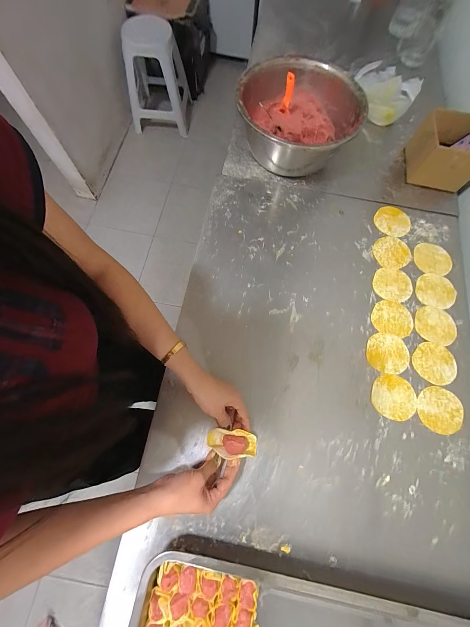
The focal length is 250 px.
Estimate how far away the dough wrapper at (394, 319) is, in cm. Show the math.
Edge pixels: (370, 320), (412, 320)
True size ~ 8.9 cm
Size in pixels = 412 - 370 = 42 px
Distance from the camera = focal length * true size / size in pixels = 250 * 8.9 / 42 = 53.0 cm
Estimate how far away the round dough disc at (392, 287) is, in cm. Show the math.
Edge pixels: (372, 285), (412, 285)
True size ~ 8.9 cm
Size in pixels = 412 - 372 = 40 px
Distance from the camera = focal length * true size / size in pixels = 250 * 8.9 / 40 = 55.6 cm
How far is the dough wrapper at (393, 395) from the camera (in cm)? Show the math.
Edge pixels: (393, 374), (393, 421)
True size ~ 8.8 cm
Size in pixels = 421 - 374 = 47 px
Distance from the camera = focal length * true size / size in pixels = 250 * 8.8 / 47 = 46.8 cm
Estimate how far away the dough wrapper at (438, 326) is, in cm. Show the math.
Edge pixels: (414, 326), (456, 326)
True size ~ 8.8 cm
Size in pixels = 456 - 414 = 42 px
Distance from the camera = focal length * true size / size in pixels = 250 * 8.8 / 42 = 52.4 cm
